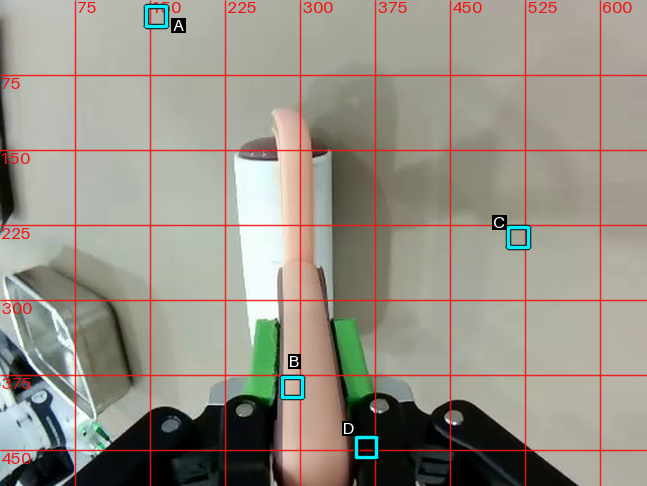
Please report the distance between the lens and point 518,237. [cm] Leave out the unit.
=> 18.7
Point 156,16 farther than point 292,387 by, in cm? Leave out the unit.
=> 15.2
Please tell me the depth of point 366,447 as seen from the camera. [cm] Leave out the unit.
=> 9.4
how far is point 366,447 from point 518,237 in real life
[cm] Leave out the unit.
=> 12.7
